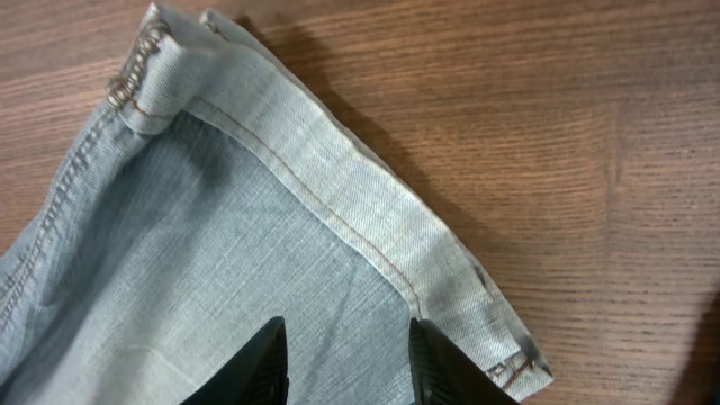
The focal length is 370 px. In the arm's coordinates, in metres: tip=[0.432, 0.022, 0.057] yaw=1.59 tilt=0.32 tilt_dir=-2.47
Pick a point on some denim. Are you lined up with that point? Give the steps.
Denim: pixel (228, 218)
Spot straight below the gripper: (384, 261)
Gap right in the picture ≈ -0.073 m
Gap up in the picture ≈ 0.013 m
Picture right, in the arm's axes = (cos(yaw), sin(yaw)) = (cos(1.59), sin(1.59)) = (-0.019, 1.000)
Picture up, in the arm's axes = (-sin(yaw), cos(yaw)) = (-1.000, -0.019)
Move = gap right × picture right + gap up × picture up = -0.073 × (-0.019, 1.000) + 0.013 × (-1.000, -0.019) = (-0.012, -0.073) m
Goal = tip + move = (0.432, 0.022) + (-0.012, -0.073) = (0.420, -0.051) m
Distance to move = √((-0.012)² + (-0.073)²) = 0.074 m
Lined up (within 0.02 m)? 0.074 ≥ 0.02, so no
